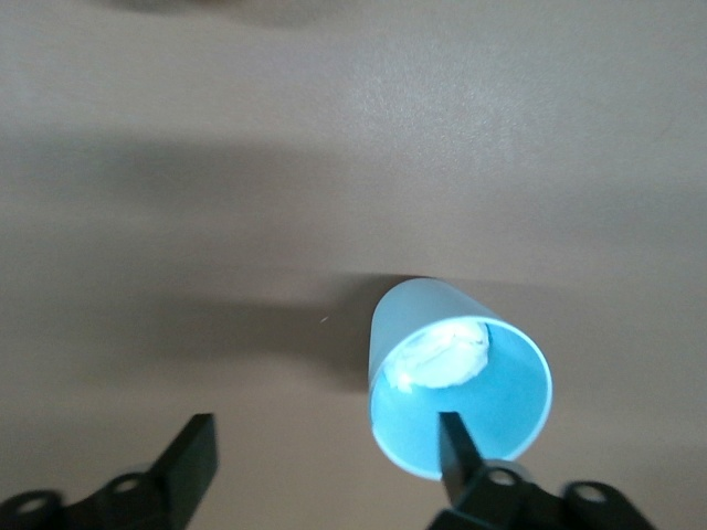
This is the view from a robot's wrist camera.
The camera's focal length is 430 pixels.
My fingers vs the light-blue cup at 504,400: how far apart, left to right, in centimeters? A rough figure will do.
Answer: Right 8 cm
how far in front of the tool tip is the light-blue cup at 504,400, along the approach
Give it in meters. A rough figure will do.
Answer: ~0.04 m
